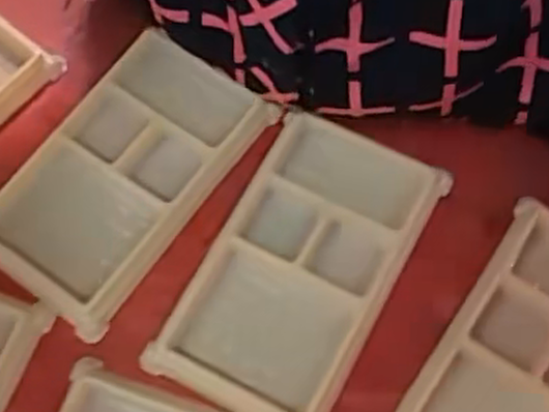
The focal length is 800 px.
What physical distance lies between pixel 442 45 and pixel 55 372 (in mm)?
205

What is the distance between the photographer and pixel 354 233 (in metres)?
0.359

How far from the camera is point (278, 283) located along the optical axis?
34.4 centimetres

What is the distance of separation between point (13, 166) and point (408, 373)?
0.205 m

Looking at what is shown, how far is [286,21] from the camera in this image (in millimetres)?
288

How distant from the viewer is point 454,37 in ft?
0.967

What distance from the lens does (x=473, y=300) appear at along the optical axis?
33.5 cm

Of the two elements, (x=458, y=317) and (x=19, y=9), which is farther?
(x=19, y=9)

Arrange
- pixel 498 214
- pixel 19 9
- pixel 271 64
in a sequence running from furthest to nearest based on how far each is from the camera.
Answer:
pixel 19 9, pixel 498 214, pixel 271 64

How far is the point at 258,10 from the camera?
0.288 m

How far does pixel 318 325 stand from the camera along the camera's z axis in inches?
13.18

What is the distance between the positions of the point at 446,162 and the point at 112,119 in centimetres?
15.7

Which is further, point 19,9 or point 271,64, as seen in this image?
point 19,9

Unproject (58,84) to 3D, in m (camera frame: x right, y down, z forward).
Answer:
(-0.104, -0.059, 0.387)

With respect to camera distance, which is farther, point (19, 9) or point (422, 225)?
point (19, 9)

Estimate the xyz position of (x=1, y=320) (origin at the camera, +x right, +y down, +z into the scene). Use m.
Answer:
(-0.125, 0.053, 0.362)

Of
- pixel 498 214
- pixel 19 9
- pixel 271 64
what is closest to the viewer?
pixel 271 64

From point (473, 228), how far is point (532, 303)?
4.3cm

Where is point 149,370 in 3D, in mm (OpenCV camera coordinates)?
(-52, 69, 331)

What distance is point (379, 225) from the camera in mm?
346

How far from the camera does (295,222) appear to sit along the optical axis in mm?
364

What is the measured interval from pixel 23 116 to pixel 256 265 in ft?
0.444

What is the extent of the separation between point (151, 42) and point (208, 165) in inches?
2.89
